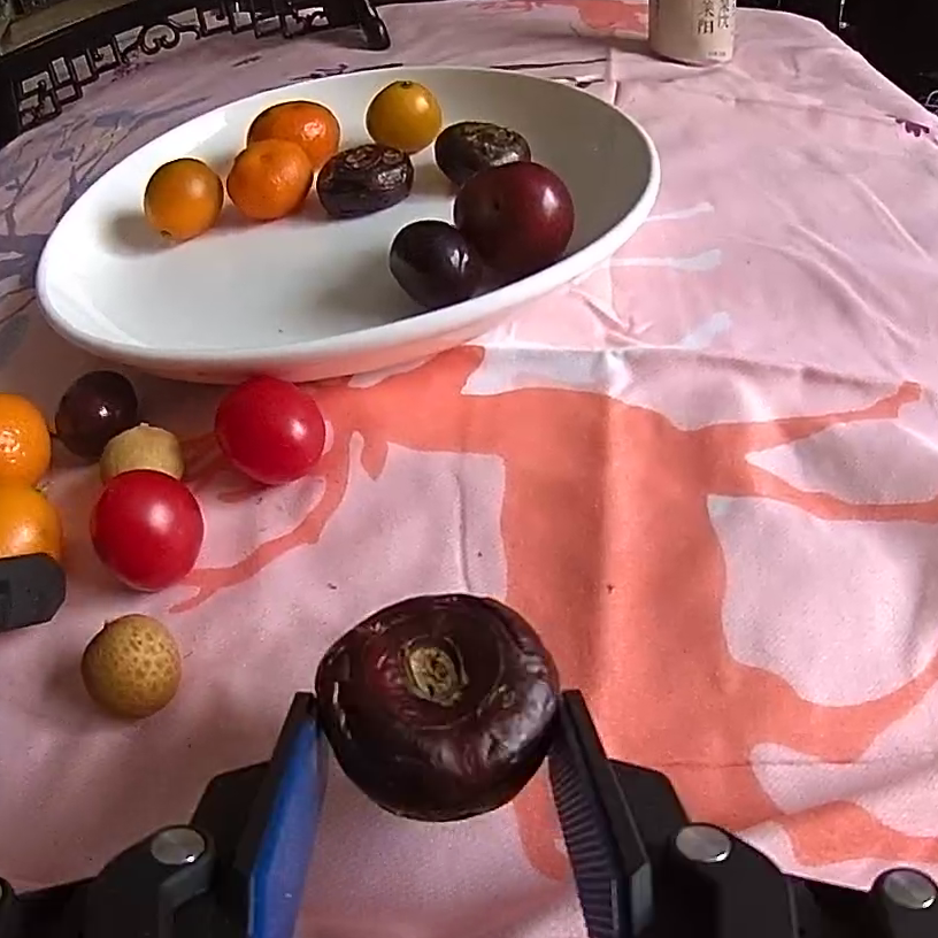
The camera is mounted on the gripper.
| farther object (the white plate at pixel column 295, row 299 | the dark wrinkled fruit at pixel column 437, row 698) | white plate |
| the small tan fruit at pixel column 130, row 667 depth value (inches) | 5.7 |
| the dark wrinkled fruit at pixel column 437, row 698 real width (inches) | 1.5 |
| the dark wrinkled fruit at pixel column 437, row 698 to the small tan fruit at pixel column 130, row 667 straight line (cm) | 7.7 |
